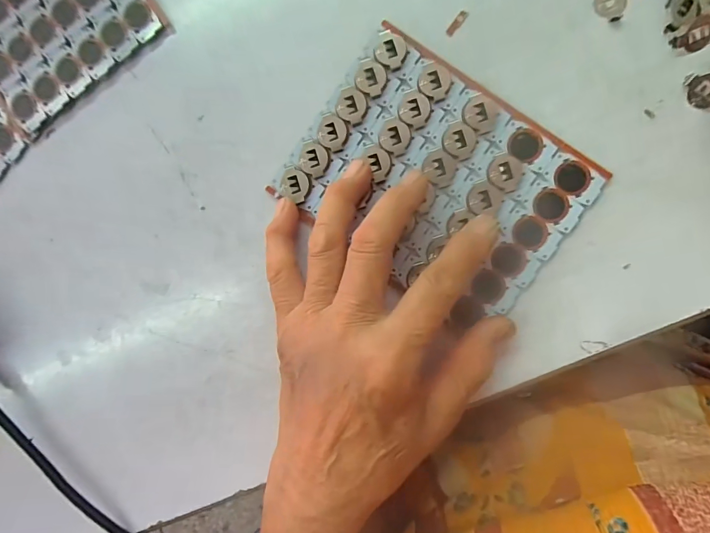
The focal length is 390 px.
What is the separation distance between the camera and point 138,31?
0.238 meters

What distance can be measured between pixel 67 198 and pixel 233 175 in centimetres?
11.4

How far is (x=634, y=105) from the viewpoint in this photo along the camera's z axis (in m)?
0.209

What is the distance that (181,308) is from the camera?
239 millimetres

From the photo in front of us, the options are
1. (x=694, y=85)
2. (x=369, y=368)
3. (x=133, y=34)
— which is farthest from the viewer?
(x=133, y=34)

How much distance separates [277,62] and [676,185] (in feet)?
0.760

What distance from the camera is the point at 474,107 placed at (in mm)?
212

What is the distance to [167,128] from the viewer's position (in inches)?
9.52

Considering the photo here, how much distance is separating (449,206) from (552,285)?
70 mm

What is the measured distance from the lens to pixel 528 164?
213 mm

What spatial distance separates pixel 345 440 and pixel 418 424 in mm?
35

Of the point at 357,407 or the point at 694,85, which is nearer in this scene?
the point at 357,407

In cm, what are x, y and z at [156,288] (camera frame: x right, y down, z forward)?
(-12.3, 1.3, 24.2)

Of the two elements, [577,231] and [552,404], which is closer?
[577,231]

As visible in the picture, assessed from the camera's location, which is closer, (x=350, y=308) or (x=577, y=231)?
(x=350, y=308)

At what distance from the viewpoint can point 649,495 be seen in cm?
19.1

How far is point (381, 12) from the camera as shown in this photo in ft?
0.728

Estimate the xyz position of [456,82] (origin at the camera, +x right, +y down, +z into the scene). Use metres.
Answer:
(0.056, -0.102, 0.217)

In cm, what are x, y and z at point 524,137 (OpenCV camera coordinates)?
(9.2, -7.0, 21.4)

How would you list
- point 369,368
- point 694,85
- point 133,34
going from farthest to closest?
point 133,34
point 694,85
point 369,368

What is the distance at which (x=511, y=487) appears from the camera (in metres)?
0.235

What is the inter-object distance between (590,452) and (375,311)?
157 millimetres

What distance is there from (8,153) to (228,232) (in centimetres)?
15.7
